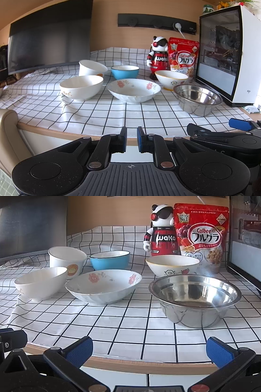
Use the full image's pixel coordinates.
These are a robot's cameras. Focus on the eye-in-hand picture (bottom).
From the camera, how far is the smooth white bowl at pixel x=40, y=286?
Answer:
14.5 inches
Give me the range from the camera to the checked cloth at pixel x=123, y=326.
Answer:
12.0 inches
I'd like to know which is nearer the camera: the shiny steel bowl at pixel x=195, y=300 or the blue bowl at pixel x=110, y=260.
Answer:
the shiny steel bowl
